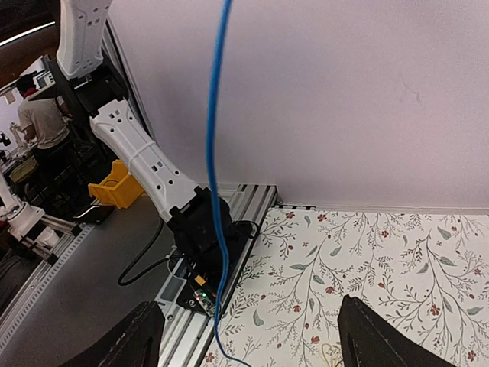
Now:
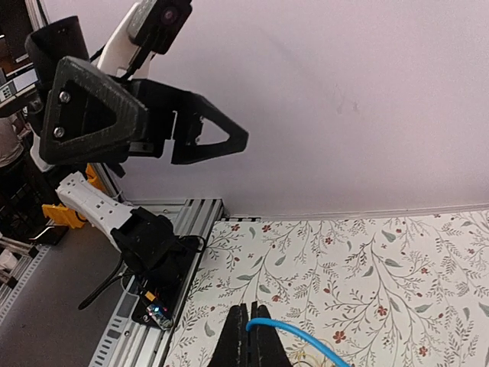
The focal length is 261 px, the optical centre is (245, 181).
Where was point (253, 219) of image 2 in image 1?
[307, 208]
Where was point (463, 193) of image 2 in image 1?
out of view
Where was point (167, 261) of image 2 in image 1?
[220, 245]
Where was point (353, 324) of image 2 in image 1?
[405, 322]
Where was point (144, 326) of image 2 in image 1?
[188, 311]
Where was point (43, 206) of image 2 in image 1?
[90, 186]
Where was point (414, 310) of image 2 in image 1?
[466, 312]
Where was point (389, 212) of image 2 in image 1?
[444, 209]
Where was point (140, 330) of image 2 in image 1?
[184, 315]
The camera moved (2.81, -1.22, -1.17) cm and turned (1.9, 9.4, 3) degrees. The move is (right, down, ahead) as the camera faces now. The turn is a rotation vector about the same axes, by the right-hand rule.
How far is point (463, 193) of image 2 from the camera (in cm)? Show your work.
Match in image 1: out of view, so can't triangulate
Depth by eye ≈ 44.6 cm
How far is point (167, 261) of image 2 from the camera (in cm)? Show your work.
Match in image 1: (220, 245)
Lens distortion: too large to triangulate
Depth by eye ≈ 39.6 cm
